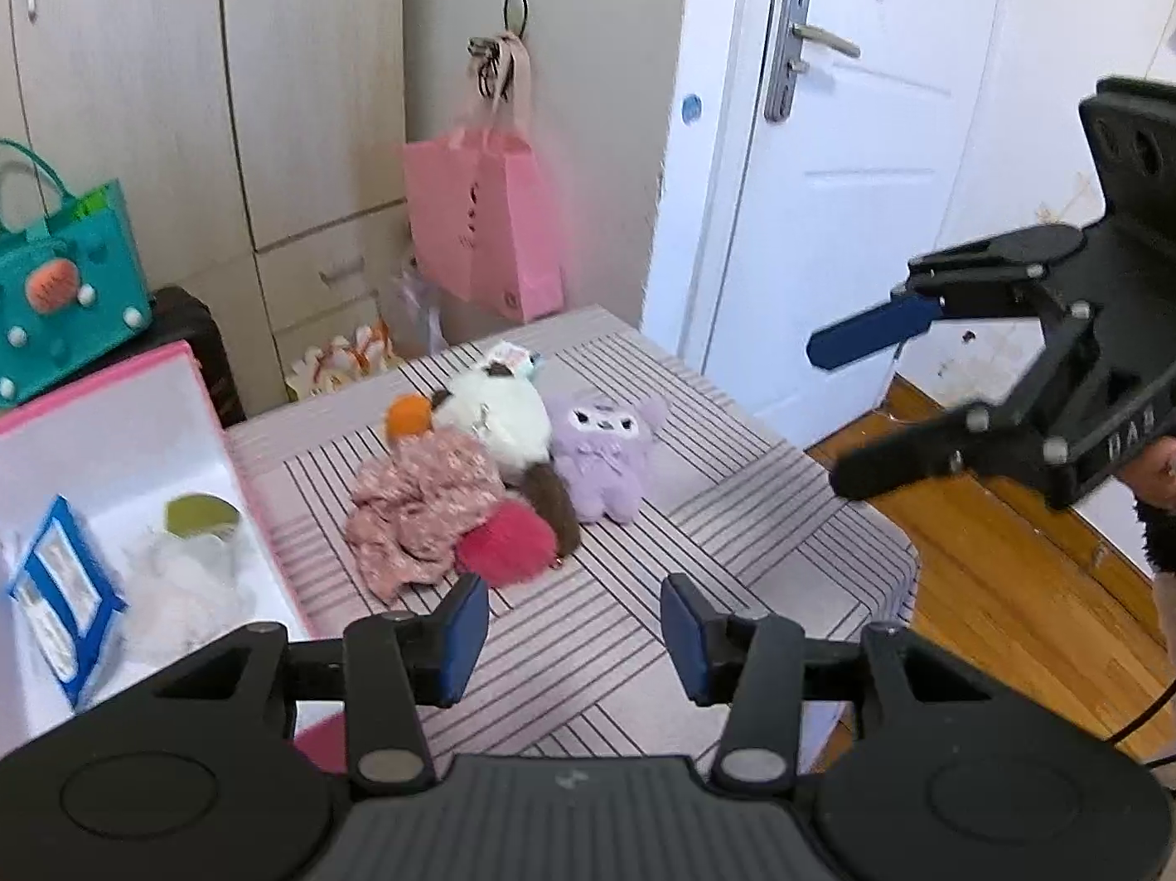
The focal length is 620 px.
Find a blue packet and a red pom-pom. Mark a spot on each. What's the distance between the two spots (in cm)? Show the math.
Blue packet: at (65, 594), depth ≈ 27.5 cm
Red pom-pom: at (511, 546), depth ≈ 35.3 cm
Offset across the image ≈ 27.7 cm
Depth offset = 35.3 − 27.5 = 7.8 cm
Total distance = √(offset across the image² + depth offset²) = √(27.7² + 7.8²) = 28.8 cm
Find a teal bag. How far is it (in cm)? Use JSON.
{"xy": [51, 296], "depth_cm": 57.6}
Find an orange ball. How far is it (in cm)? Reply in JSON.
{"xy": [410, 411], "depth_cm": 42.3}
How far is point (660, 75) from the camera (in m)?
0.622
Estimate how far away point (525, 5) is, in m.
0.730
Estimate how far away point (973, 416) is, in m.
0.145
